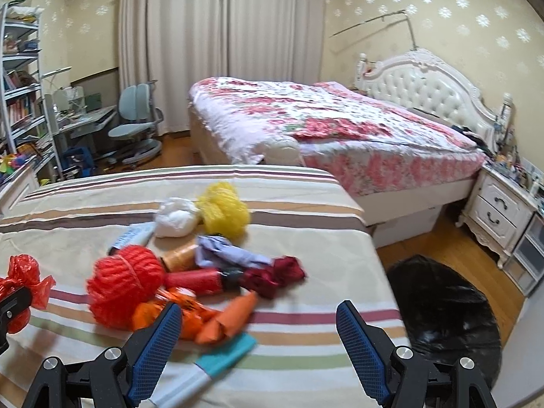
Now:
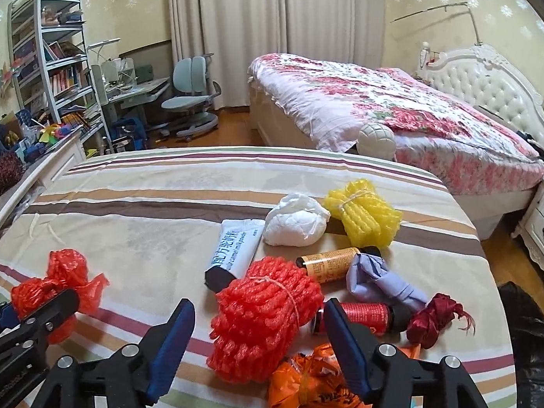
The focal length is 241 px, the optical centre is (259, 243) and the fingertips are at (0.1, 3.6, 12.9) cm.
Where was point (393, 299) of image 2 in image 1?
[236, 265]
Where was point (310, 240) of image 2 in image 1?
[183, 231]
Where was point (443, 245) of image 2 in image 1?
[313, 224]
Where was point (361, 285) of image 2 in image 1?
[208, 259]
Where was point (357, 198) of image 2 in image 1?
[210, 197]
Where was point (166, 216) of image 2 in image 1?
[94, 225]
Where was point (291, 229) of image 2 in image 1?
[166, 225]
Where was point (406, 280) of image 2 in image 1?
[253, 251]
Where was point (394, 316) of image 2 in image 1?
[226, 276]
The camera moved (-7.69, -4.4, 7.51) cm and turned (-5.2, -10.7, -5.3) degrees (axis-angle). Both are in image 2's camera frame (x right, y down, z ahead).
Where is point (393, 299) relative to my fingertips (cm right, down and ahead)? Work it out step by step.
Same point in image 1: (236, 265)
Lens distortion: too large to triangulate
Depth by eye ≈ 15.3 cm
Right of the camera ≈ 9.8 cm
Down from the camera ≈ 4.1 cm
From the fingertips = (right, down, depth) − fingertips = (9.8, 4.1, 15.3) − (0.1, 3.6, 12.9) = (9.7, 0.5, 2.4) cm
Between the fingers? no
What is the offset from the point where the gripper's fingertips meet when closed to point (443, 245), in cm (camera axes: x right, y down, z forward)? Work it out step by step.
Same point in image 1: (313, 224)
Lens distortion: too large to triangulate
Depth by eye ≈ 20.7 cm
Right of the camera ≈ 20.1 cm
Down from the camera ≈ 0.3 cm
From the fingertips = (right, down, depth) − fingertips = (20.1, 0.3, 20.7) − (0.1, 3.6, 12.9) = (20.0, -3.3, 7.8) cm
Between the fingers? no
